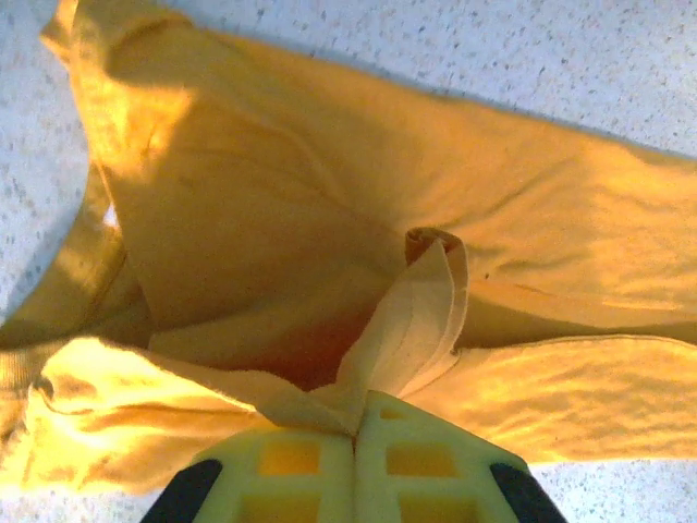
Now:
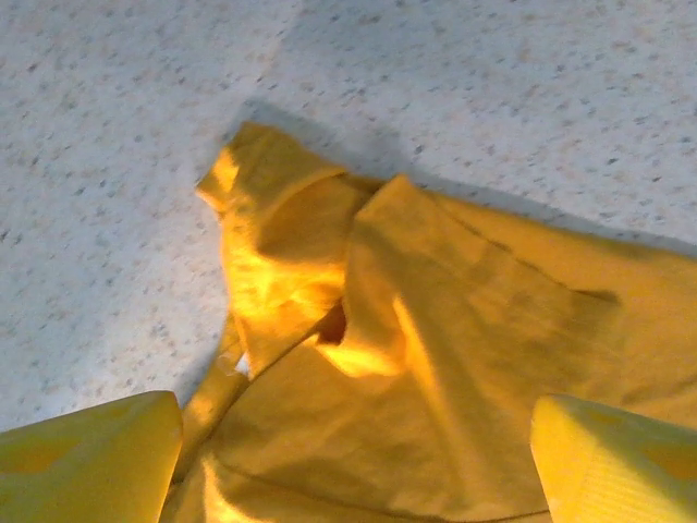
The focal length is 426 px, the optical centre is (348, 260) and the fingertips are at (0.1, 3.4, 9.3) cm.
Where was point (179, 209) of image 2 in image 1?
[23, 62]
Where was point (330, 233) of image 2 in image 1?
[182, 64]
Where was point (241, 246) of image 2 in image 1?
[91, 74]
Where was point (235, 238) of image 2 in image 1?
[84, 65]
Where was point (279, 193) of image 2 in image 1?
[125, 21]
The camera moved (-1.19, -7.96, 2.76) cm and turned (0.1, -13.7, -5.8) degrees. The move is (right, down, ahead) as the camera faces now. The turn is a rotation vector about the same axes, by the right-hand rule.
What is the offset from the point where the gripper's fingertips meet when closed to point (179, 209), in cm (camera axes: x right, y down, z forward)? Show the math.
Match in image 1: (23, 62)
Lens distortion: small
With the camera's turn undone = (23, 62) rotated by (-0.1, 13.7, 5.8) degrees = (179, 65)
Parallax in y = 65 - 209 = -144 px
Pixels from centre = 65 - 260 = -195 px
Depth = (focal length * move down - pixels from centre * move ahead) / parallax = (426 * (-7.96) - (-195) * 2.76) / (-144) = (-3390.96 - (-538.2)) / (-144) = -2852.76 / (-144) = 19.8 cm
Right of the camera = (x - centre x) * depth / focal length = (179 - 348) * 19.8 / 426 = -7.9 cm
Down from the camera = (y - centre y) * depth / focal length = (209 - 260) * 19.8 / 426 = -2.4 cm
From the fingertips = (right, down, depth) - fingertips = (-7.9, -2.4, 19.8) - (0.1, 3.4, 9.3) = (-8.0, -5.8, 10.5) cm
Between the fingers? no
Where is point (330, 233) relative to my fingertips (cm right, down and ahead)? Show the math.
Match in image 1: (182, 64)
Lens distortion: small
With the camera's turn undone = (182, 64) rotated by (-0.1, 13.7, 5.8) degrees = (310, 66)
Parallax in y = 66 - 233 = -167 px
Pixels from centre = 66 - 260 = -194 px
Depth = (focal length * move down - pixels from centre * move ahead) / parallax = (426 * (-7.96) - (-194) * 2.76) / (-167) = (-3390.96 - (-535.44)) / (-167) = -2855.52 / (-167) = 17.1 cm
Right of the camera = (x - centre x) * depth / focal length = (330 - 348) * 17.1 / 426 = -0.7 cm
Down from the camera = (y - centre y) * depth / focal length = (233 - 260) * 17.1 / 426 = -1.1 cm
From the fingertips = (right, down, depth) - fingertips = (-0.7, -1.1, 17.1) - (0.1, 3.4, 9.3) = (-0.8, -4.5, 7.8) cm
Between the fingers? no
